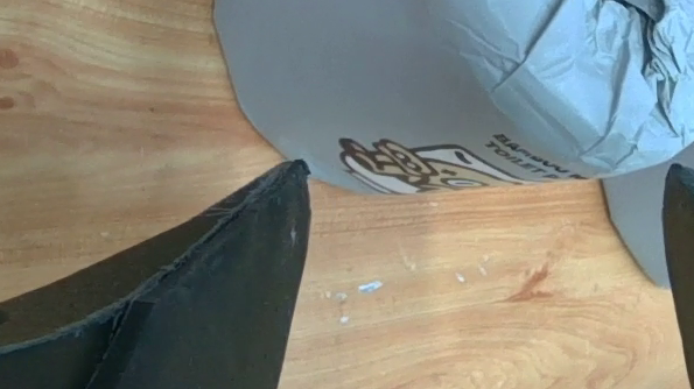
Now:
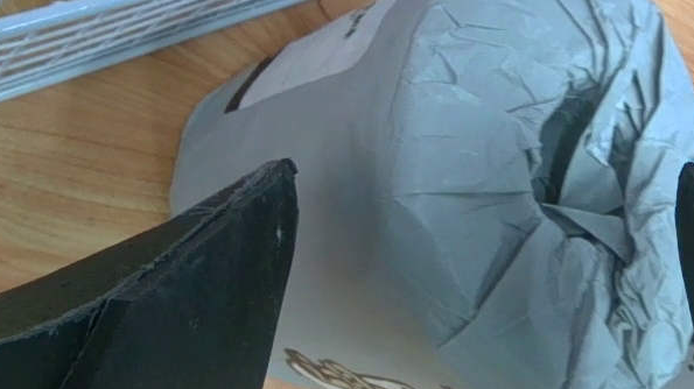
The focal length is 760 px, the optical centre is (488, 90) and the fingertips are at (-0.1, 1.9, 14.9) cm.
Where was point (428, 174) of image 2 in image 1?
out of view
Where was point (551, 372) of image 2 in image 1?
[595, 113]
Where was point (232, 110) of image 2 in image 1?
out of view
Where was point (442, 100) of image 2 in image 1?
out of view
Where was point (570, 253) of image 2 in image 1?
[605, 12]
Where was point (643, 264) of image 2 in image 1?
[672, 18]
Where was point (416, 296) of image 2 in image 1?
[469, 43]
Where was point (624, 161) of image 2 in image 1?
out of view
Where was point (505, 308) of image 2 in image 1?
[551, 54]
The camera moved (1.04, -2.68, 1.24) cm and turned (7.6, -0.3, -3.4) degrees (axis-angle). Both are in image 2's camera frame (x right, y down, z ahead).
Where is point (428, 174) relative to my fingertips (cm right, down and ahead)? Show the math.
Same point in image 1: out of view, so can't triangulate
Estimated depth ≈ 13.8 cm
Right of the camera = (x - centre x) * depth / focal length = (428 - 488) * 13.8 / 760 = -1.1 cm
Down from the camera = (y - centre y) * depth / focal length = (174 - 90) * 13.8 / 760 = 1.5 cm
From the fingertips = (right, down, depth) - fingertips = (-1.1, 1.5, 13.8) - (-0.1, 1.9, 14.9) = (-1.0, -0.4, -1.1) cm
Would closing now pinch that exact spot? maybe
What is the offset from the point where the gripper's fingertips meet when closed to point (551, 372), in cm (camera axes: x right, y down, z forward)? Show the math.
Same point in image 1: (595, 113)
Lens distortion: small
With the camera's turn undone = (595, 113) rotated by (-7.6, 0.3, 3.4) degrees = (596, 221)
Shift in y = 221 - 372 = -151 px
Pixels from centre = 221 - 90 = 131 px
Depth = (focal length * move down - pixels from centre * move ahead) / shift = (760 * (-2.68) - 131 * 1.24) / (-151) = (-2036.8 - 162.44) / (-151) = -2199.24 / (-151) = 14.6 cm
Right of the camera = (x - centre x) * depth / focal length = (551 - 488) * 14.6 / 760 = 1.2 cm
Down from the camera = (y - centre y) * depth / focal length = (372 - 90) * 14.6 / 760 = 5.4 cm
From the fingertips = (right, down, depth) - fingertips = (1.2, 5.4, 14.6) - (-0.1, 1.9, 14.9) = (1.3, 3.5, -0.3) cm
Would closing now pinch that exact spot? no
